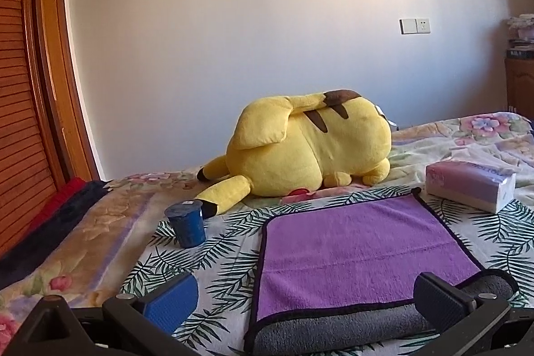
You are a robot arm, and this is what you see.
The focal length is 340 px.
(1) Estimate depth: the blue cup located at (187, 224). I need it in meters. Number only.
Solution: 0.517
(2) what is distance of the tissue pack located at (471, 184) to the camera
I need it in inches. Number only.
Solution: 20.2
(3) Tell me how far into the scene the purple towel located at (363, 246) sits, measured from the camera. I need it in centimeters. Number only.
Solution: 46.2
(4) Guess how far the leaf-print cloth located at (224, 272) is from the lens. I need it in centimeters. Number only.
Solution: 45.1
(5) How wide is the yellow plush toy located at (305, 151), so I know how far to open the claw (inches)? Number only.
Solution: 8.4
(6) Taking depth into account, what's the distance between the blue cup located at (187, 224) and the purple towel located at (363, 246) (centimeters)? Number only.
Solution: 27.7
